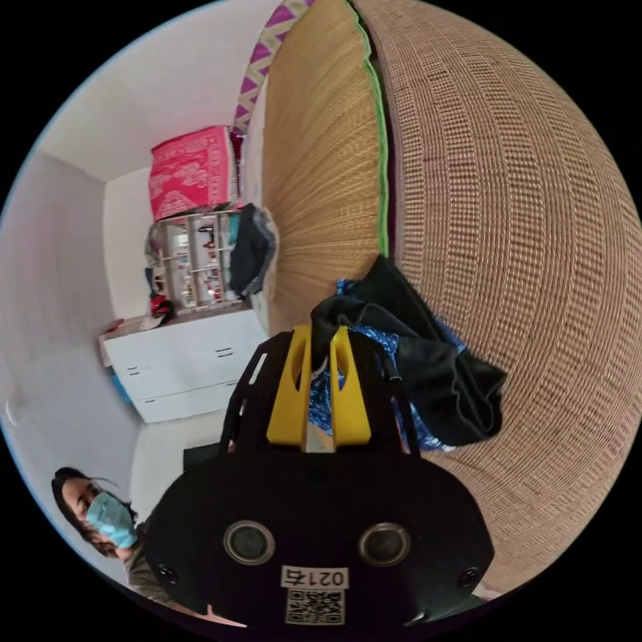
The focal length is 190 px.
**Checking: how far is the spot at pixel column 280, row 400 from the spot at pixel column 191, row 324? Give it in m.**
2.060 meters

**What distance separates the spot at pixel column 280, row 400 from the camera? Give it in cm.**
7.2 centimeters

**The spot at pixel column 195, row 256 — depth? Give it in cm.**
185.1 centimeters

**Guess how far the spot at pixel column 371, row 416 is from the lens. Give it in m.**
0.066 meters

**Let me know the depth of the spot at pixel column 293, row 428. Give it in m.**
0.063 meters

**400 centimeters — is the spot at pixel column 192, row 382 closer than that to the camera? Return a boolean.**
true

